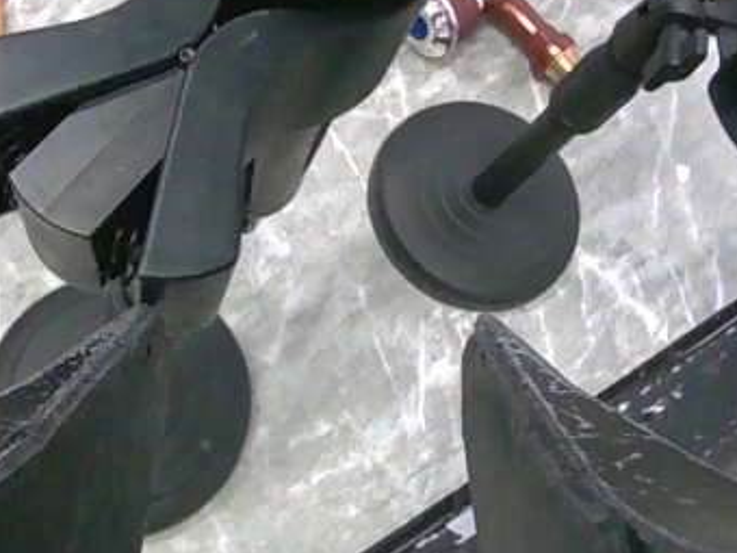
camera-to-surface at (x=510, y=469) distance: 104 mm
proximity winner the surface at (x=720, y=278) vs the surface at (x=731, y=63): the surface at (x=731, y=63)
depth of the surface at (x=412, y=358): 443 mm
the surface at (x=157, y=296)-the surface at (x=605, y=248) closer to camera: the surface at (x=157, y=296)
